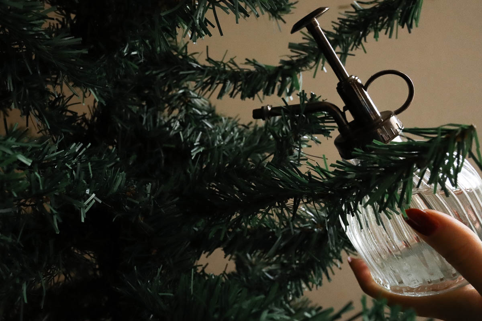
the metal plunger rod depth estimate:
13.4 inches
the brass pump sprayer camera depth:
13.2 inches
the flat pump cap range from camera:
13.2 inches
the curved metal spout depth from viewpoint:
13.8 inches
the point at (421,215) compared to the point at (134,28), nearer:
The point at (421,215)
